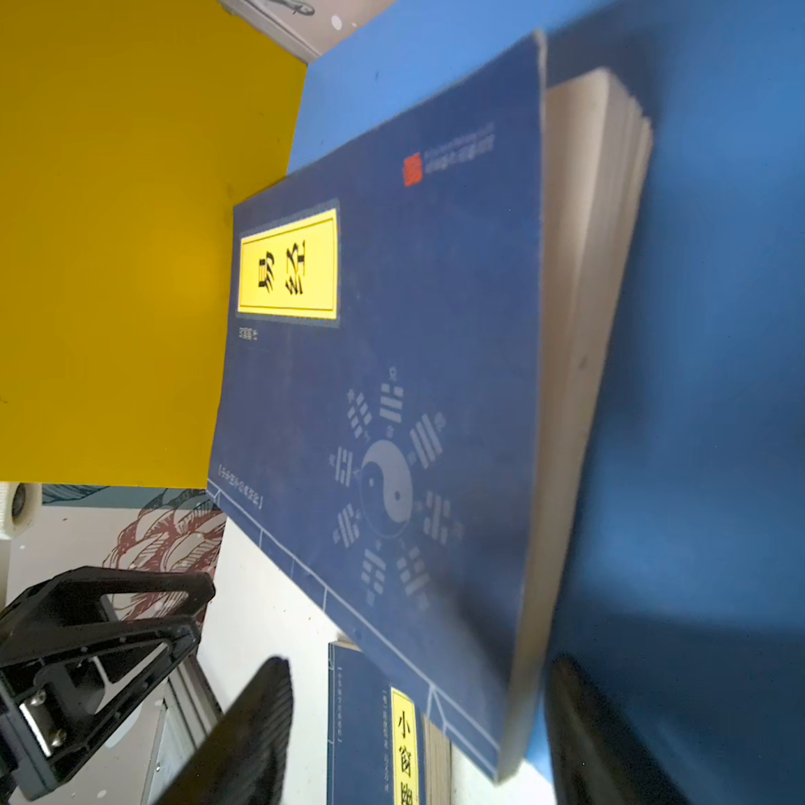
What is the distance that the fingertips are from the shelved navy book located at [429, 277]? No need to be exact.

Approximately 3 inches.

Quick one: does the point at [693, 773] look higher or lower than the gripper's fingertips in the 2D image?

Lower.

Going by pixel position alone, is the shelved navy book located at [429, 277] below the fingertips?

No.

